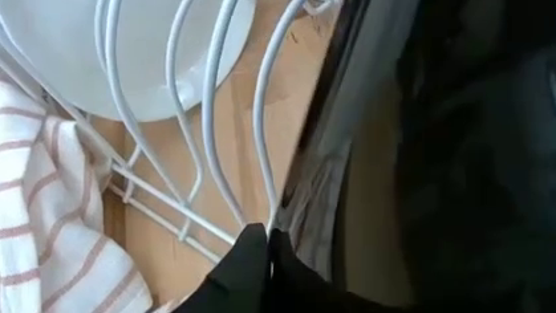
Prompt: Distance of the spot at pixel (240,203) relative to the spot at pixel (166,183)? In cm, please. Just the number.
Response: 7.2

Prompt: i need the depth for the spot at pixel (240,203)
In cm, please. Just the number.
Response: 33.6

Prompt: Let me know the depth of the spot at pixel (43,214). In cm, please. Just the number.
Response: 28.8

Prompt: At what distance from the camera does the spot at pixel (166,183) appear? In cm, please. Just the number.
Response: 36.1

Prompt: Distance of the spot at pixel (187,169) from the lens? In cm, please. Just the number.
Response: 36.6

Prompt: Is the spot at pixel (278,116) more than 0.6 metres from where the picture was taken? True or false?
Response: false

